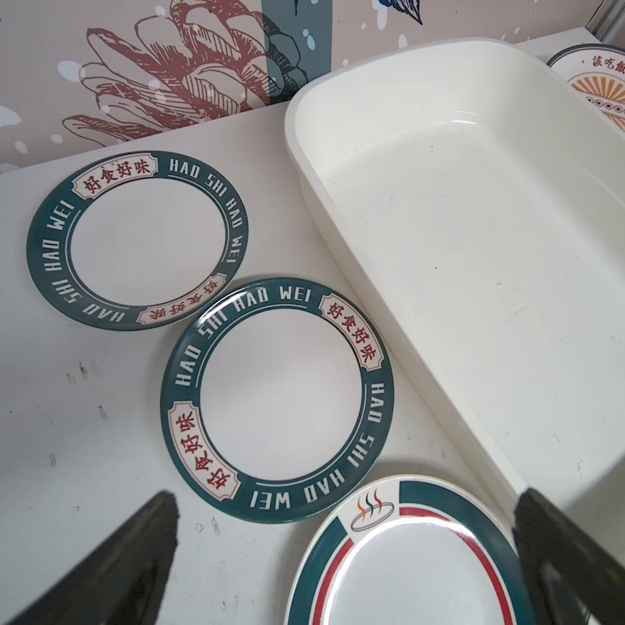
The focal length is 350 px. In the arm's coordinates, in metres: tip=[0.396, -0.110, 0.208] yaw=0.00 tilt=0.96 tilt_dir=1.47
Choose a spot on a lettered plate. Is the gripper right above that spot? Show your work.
Lettered plate: at (278, 400)
Going straight down, the gripper lands at: (308, 504)
Gap right in the image ≈ -0.027 m
Gap up in the image ≈ 0.070 m
Image right, in the arm's axes = (cos(yaw), sin(yaw)) = (cos(0.00), sin(0.00)) = (1.000, 0.000)
Image up, in the arm's axes = (-sin(yaw), cos(yaw)) = (0.000, 1.000)
Move = gap right · image right + gap up · image up = -0.027 · (1.000, 0.000) + 0.070 · (0.000, 1.000) = (-0.027, 0.070) m
New position = tip + move = (0.396, -0.110) + (-0.027, 0.070) = (0.369, -0.040) m
Distance to move = √((-0.027)² + 0.070²) = 0.075 m
Lined up (within 0.02 m)? 0.075 ≥ 0.02, so no
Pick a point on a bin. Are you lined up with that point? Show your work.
Bin: at (524, 271)
Going straight down, the gripper lands at: (308, 504)
Gap right in the image ≈ 0.222 m
Gap up in the image ≈ 0.207 m
Image right, in the arm's axes = (cos(yaw), sin(yaw)) = (cos(0.00), sin(0.00)) = (1.000, 0.000)
Image up, in the arm's axes = (-sin(yaw), cos(yaw)) = (0.000, 1.000)
Move = gap right · image right + gap up · image up = 0.222 · (1.000, 0.000) + 0.207 · (0.000, 1.000) = (0.222, 0.207) m
New position = tip + move = (0.396, -0.110) + (0.222, 0.207) = (0.618, 0.097) m
Distance to move = √(0.222² + 0.207²) = 0.304 m
Lined up (within 0.02 m)? 0.304 ≥ 0.02, so no
